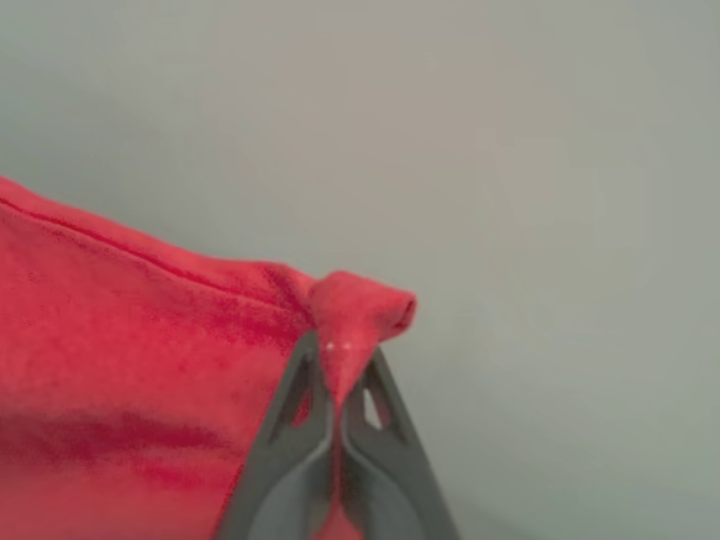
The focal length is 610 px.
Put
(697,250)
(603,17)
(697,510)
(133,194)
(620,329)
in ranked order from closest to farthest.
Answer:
(603,17) < (697,250) < (620,329) < (697,510) < (133,194)

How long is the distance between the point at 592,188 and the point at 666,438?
0.549 ft

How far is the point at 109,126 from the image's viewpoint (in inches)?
17.18

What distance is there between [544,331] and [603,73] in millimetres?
151

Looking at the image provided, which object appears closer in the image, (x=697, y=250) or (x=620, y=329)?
(x=697, y=250)

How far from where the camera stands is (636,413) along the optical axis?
374mm

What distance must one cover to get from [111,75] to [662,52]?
33.3 centimetres

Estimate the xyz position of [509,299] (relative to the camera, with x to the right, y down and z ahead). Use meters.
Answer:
(0.088, 0.018, 0.371)

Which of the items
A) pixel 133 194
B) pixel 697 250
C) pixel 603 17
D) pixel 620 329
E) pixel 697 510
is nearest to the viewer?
pixel 603 17

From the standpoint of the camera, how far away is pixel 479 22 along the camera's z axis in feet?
0.984

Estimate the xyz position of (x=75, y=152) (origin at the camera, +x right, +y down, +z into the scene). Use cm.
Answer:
(-22.4, -9.2, 46.6)

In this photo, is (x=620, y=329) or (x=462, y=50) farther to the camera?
(x=620, y=329)

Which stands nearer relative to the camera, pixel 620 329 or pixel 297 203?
pixel 620 329

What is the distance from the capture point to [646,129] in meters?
0.294

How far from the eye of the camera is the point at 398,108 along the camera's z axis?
0.339m

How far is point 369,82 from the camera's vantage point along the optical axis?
1.106 feet

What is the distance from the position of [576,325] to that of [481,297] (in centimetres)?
5.6

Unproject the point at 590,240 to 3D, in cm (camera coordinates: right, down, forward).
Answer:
(12.1, -1.5, 33.2)

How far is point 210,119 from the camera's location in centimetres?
39.5

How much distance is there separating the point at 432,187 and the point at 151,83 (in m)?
0.202

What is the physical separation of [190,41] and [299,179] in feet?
0.351

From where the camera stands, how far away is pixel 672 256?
31.9cm

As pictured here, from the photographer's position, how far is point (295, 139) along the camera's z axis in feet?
1.231
